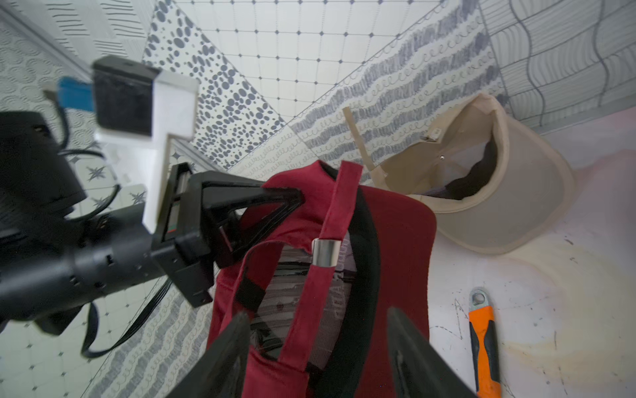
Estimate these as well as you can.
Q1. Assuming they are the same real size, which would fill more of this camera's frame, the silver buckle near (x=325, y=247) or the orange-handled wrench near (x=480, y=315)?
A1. the silver buckle

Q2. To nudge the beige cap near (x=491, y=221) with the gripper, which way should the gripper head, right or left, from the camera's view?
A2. right

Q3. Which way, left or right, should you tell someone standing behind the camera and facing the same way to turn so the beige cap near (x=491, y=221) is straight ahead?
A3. right

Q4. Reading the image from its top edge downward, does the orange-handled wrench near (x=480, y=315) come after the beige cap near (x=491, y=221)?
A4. yes

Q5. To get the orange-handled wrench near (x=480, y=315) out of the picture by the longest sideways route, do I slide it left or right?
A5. left

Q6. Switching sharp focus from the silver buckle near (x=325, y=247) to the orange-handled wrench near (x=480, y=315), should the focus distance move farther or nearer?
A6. farther

